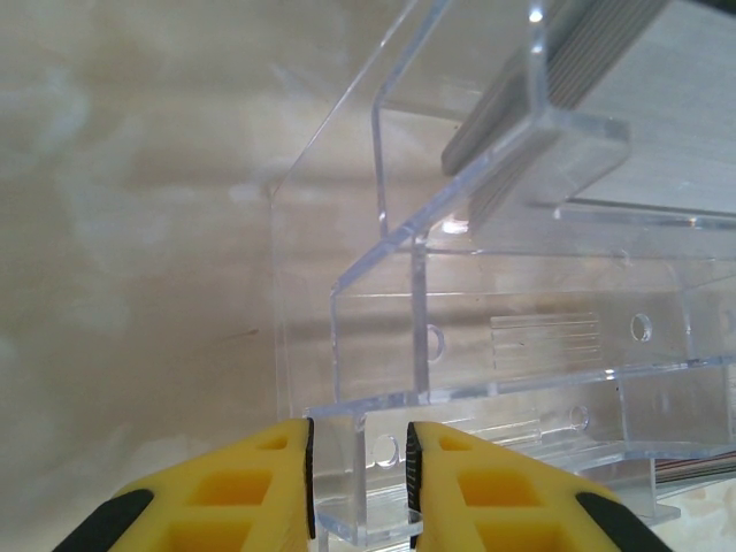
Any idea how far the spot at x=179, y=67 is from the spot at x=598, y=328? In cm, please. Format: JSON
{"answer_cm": 16.6}
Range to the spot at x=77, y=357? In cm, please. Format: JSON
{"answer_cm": 10.4}
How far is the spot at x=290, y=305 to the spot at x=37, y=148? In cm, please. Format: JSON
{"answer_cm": 7.2}
